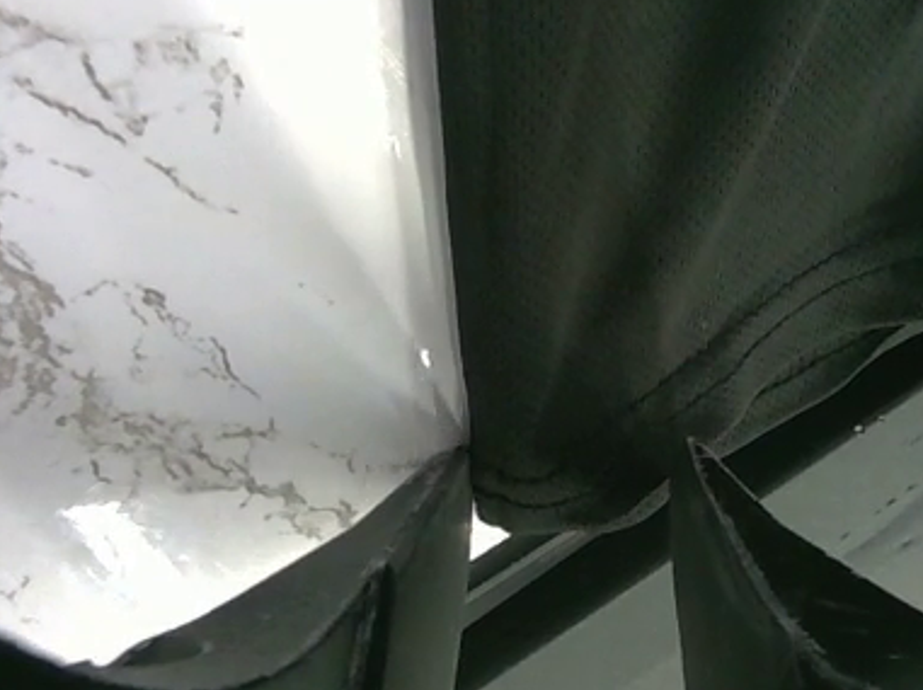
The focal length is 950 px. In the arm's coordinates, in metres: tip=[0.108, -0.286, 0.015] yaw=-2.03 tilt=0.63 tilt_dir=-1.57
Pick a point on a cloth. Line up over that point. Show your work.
Cloth: at (827, 56)
Spot straight below the gripper: (550, 458)
Error right in the picture ≈ 0.052 m
Error up in the picture ≈ 0.055 m
Picture right, in the arm's axes = (cos(yaw), sin(yaw)) = (cos(-2.03), sin(-2.03)) = (-0.443, -0.896)
Picture up, in the arm's axes = (-sin(yaw), cos(yaw)) = (0.896, -0.443)
Move = error right × picture right + error up × picture up = 0.052 × (-0.443, -0.896) + 0.055 × (0.896, -0.443) = (0.026, -0.071) m
New position = tip + move = (0.108, -0.286) + (0.026, -0.071) = (0.134, -0.357) m
Distance to move = √(0.026² + (-0.071)²) = 0.076 m
Lined up already (within 0.02 m)? 0.076 ≥ 0.02, so no
